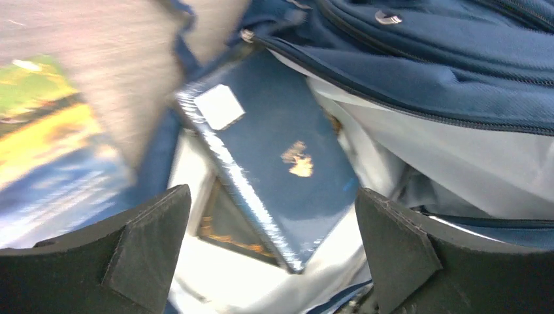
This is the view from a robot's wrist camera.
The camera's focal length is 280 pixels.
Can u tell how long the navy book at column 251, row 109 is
21.6 centimeters
